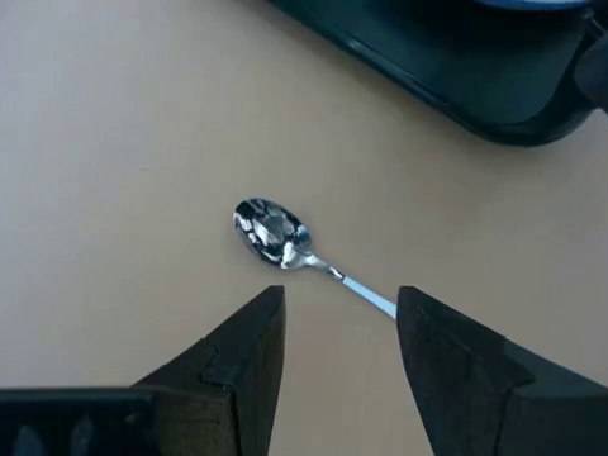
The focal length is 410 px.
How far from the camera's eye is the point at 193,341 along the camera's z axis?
25.4cm

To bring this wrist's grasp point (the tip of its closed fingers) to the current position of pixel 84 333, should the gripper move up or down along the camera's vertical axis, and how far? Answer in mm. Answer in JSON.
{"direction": "down", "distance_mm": 44}

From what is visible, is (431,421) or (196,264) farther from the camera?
(196,264)

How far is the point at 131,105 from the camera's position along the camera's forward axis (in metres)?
0.282

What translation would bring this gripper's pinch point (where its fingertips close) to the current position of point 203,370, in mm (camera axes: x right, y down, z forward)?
(-26, 1, -47)

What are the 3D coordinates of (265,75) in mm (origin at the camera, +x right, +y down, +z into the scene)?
(-28, -109, 295)

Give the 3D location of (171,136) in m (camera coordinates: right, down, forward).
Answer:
(-0.090, -0.062, 0.280)

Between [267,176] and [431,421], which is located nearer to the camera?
[431,421]

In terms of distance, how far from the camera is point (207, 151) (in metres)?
0.280

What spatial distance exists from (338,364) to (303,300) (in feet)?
0.151

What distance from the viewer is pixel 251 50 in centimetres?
29.8

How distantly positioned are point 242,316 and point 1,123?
27.5 centimetres

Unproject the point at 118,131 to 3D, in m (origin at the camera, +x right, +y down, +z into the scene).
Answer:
(-0.125, -0.065, 0.277)

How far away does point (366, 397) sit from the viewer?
10.19 inches

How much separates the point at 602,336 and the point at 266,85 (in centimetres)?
29.7

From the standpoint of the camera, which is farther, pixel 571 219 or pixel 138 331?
pixel 571 219

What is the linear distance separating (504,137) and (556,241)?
8.7 cm

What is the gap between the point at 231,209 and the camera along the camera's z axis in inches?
10.73

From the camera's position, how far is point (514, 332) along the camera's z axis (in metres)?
0.277

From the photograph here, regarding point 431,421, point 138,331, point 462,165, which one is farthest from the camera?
point 462,165

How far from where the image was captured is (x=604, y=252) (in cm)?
29.9

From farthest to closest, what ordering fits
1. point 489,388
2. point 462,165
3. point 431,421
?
1. point 462,165
2. point 431,421
3. point 489,388

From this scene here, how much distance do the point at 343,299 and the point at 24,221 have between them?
0.209m

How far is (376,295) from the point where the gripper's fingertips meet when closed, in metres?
0.167

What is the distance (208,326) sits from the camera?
25.6 cm

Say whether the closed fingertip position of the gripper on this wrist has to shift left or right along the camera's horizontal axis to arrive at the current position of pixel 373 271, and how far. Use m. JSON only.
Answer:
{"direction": "right", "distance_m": 0.036}

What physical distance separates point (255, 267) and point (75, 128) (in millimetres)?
152
